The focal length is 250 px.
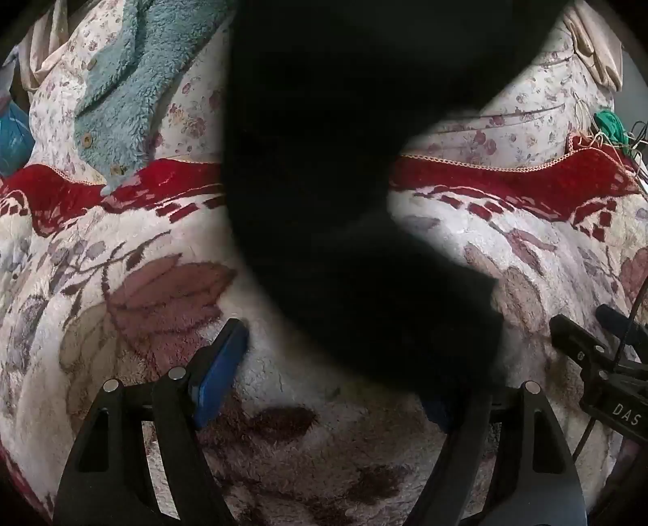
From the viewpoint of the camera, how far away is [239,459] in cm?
7.6

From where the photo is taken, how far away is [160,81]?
0.745 ft

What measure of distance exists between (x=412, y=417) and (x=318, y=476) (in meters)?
0.047

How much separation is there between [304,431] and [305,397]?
0.015 meters

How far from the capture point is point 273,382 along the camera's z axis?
3.96 inches

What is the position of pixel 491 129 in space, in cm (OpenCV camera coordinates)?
(25.7, -20.4, 26.7)

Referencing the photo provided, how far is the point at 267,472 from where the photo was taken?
0.074 metres

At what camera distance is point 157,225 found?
0.185 m

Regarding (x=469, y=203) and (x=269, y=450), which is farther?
(x=469, y=203)

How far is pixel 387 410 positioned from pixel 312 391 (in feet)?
0.112

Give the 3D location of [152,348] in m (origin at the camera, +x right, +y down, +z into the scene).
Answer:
(-0.089, 0.045, 0.106)

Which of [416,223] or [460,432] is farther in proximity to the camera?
[416,223]

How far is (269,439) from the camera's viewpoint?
8.4 cm

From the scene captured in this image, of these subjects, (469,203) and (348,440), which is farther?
(469,203)

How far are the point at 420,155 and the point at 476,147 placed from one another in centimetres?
9.8

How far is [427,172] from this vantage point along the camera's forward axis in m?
0.262

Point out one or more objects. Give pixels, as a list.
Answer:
- black pants (324,162)

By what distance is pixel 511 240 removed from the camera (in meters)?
0.165
